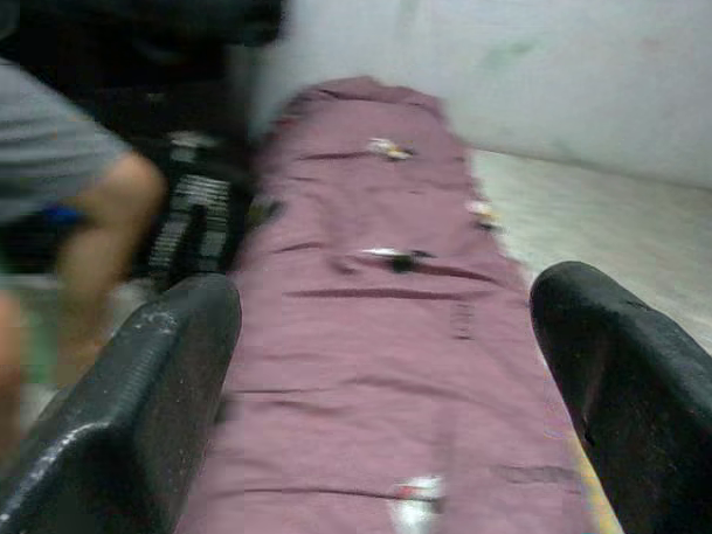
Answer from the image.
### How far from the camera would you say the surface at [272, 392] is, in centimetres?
That's 55.6 cm.

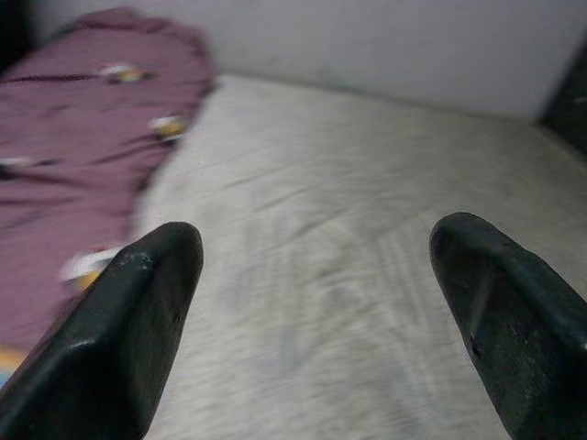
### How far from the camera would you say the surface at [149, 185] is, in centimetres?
That's 74.0 cm.

